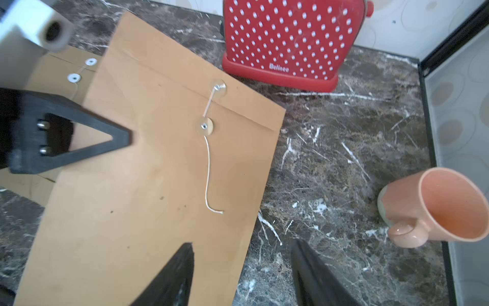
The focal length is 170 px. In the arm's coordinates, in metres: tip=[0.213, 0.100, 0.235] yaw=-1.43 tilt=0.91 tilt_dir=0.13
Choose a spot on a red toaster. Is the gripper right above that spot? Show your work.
Red toaster: at (289, 39)
Where the gripper would land: (242, 244)
Error right in the picture ≈ 0.083 m
Error up in the picture ≈ 0.321 m
Picture right, in the arm's axes = (cos(yaw), sin(yaw)) = (cos(-1.43), sin(-1.43)) = (0.140, -0.990)
Picture up, in the arm's axes = (-sin(yaw), cos(yaw)) = (0.990, 0.140)
Move = error right * picture right + error up * picture up = 0.083 * (0.140, -0.990) + 0.321 * (0.990, 0.140) = (0.329, -0.037) m
Target = tip + move = (0.213, 0.100) + (0.329, -0.037) = (0.542, 0.063) m
Length of the move = sqrt(0.329^2 + (-0.037)^2) = 0.331 m
Lined up (within 0.02 m)? 0.331 >= 0.02, so no
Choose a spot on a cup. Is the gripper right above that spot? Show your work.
Cup: at (432, 205)
Where the gripper would land: (242, 244)
Error right in the picture ≈ 0.295 m
Error up in the picture ≈ 0.053 m
Picture right, in the arm's axes = (cos(yaw), sin(yaw)) = (cos(-1.43), sin(-1.43)) = (0.140, -0.990)
Picture up, in the arm's axes = (-sin(yaw), cos(yaw)) = (0.990, 0.140)
Move = error right * picture right + error up * picture up = 0.295 * (0.140, -0.990) + 0.053 * (0.990, 0.140) = (0.094, -0.285) m
Target = tip + move = (0.213, 0.100) + (0.094, -0.285) = (0.307, -0.185) m
Length of the move = sqrt(0.094^2 + (-0.285)^2) = 0.300 m
Lined up (within 0.02 m)? 0.300 >= 0.02, so no
